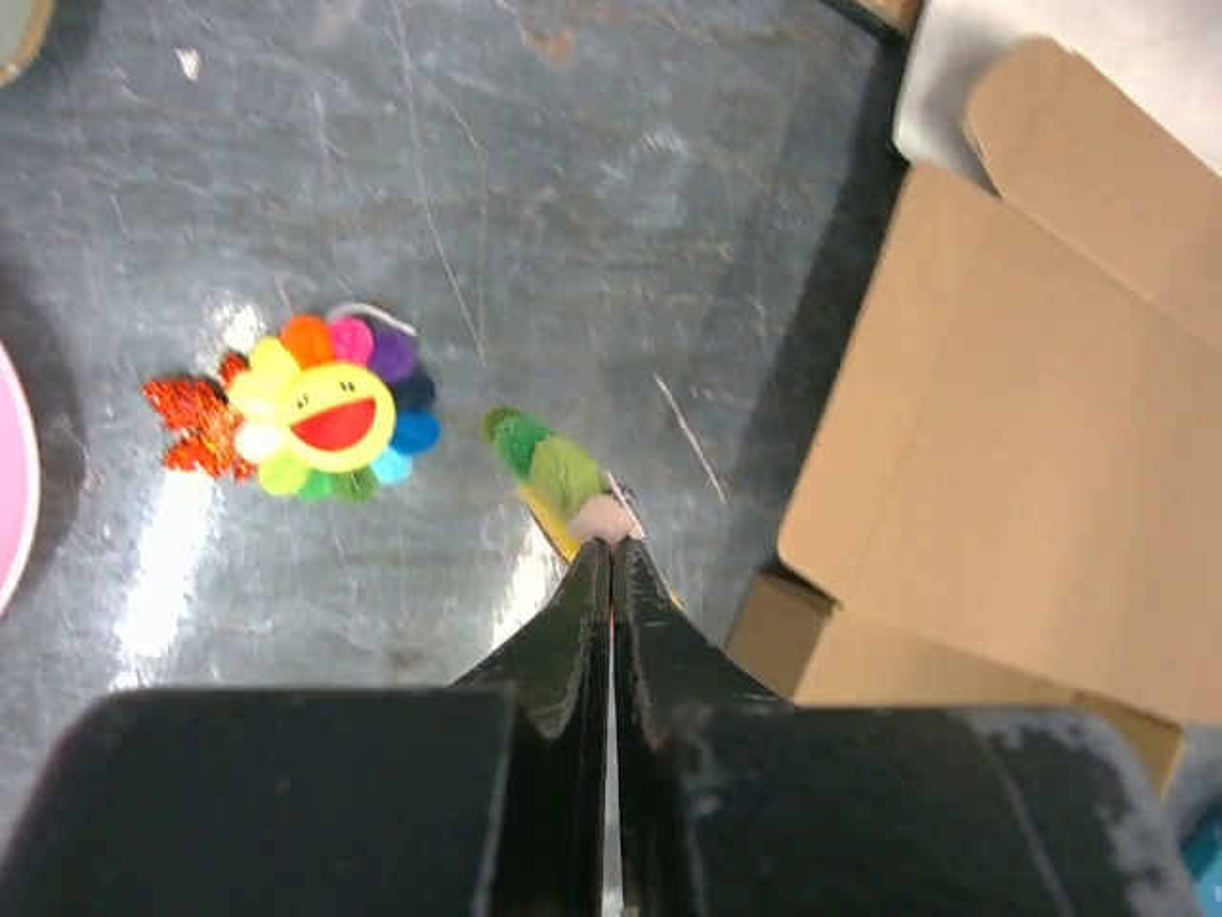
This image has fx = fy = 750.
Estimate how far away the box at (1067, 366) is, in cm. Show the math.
True size ≈ 24.7 cm
Endpoints: (991, 663), (1134, 106)
Size in the image = sqrt((1134 - 991)^2 + (663 - 106)^2) = 575 px
Depth = focal length * true size / size in the image = 750 * 24.7 / 575 = 32.2 cm
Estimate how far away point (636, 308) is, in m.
0.316
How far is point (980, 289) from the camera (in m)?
0.301
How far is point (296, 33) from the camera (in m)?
0.256
